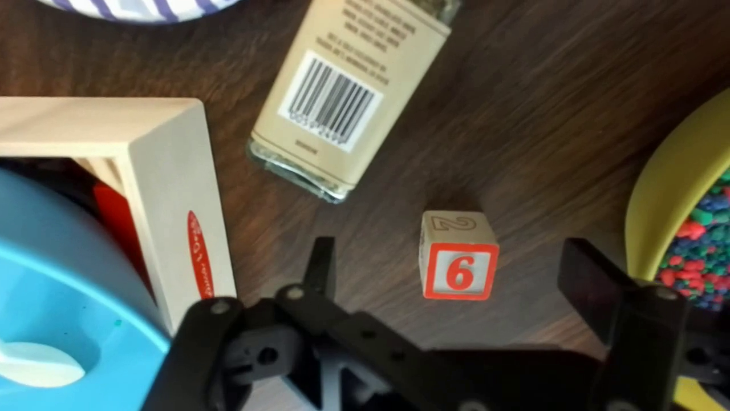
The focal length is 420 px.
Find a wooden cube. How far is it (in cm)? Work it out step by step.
Location: (459, 247)
Opposite edges: (457, 299), (460, 211)
Apparent size = sqrt((460 - 457)**2 + (299 - 211)**2) = 88 px
Actual size ~ 4.1 cm
Depth = focal length * actual size / apparent size = 420 * 4.1 / 88 = 19.6 cm
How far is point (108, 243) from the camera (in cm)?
14.0
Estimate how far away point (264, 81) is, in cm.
17.8
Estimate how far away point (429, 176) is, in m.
0.197
